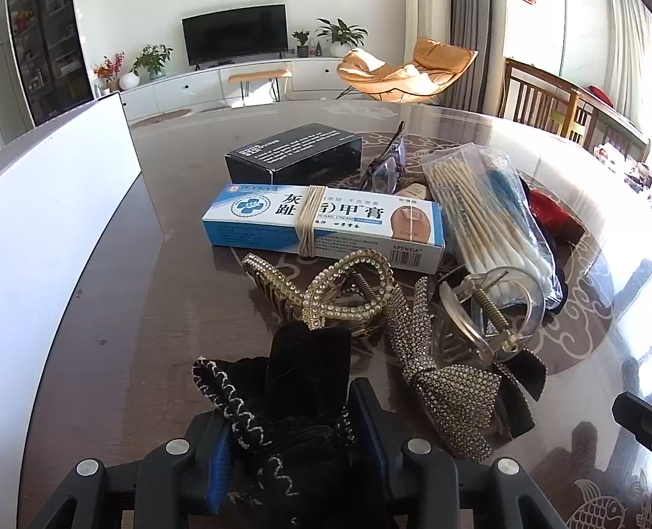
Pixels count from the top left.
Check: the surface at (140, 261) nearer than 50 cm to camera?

Yes.

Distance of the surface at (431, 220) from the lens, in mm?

I'd say 173 mm.

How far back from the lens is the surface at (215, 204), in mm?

Approximately 195 mm.

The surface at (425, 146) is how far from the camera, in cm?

35.8 cm, roughly.

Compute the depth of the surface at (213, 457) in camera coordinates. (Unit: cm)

Depth: 6.5 cm.

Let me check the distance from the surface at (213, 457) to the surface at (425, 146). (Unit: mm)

About 386 mm apart.

